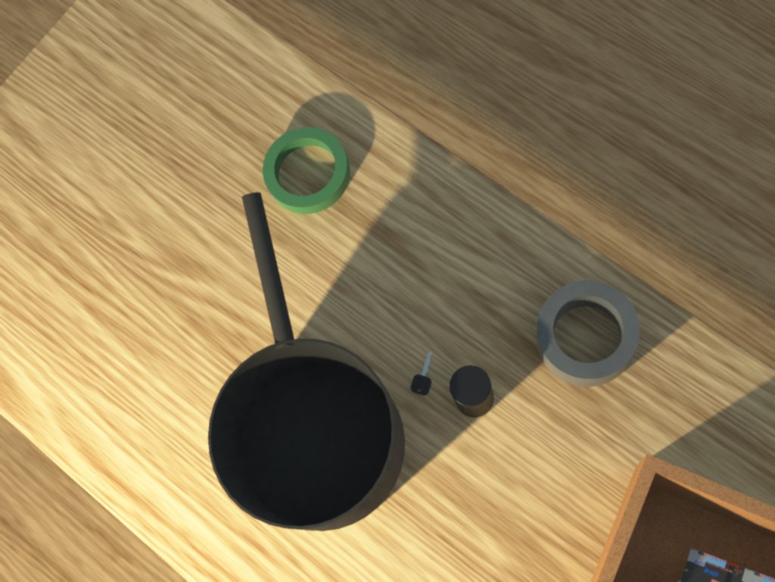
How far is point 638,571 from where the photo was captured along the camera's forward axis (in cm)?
110.9

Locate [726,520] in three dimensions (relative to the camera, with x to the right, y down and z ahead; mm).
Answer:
(364, 245, 1111)

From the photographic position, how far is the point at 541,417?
1169 millimetres

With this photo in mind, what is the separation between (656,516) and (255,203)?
1.812ft

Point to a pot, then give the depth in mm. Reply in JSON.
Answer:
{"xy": [302, 421], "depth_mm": 1202}

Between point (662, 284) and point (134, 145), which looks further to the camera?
point (662, 284)

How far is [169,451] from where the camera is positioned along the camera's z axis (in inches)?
47.98

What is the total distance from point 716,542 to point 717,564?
0.08 metres

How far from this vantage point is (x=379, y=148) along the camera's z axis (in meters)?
1.28

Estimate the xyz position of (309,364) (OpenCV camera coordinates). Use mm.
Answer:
(-91, 85, 1211)

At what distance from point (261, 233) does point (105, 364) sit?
0.29m

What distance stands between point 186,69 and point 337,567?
662mm

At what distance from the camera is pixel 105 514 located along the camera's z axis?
6.706ft

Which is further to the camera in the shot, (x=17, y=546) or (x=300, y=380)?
(x=17, y=546)

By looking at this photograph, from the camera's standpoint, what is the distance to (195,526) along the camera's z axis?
3.907 ft

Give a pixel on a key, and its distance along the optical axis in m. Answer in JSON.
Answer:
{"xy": [422, 379], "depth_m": 1.197}

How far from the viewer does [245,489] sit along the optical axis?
115.7 centimetres

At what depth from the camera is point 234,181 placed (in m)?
1.30

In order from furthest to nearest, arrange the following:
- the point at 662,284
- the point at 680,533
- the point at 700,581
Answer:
the point at 662,284, the point at 680,533, the point at 700,581
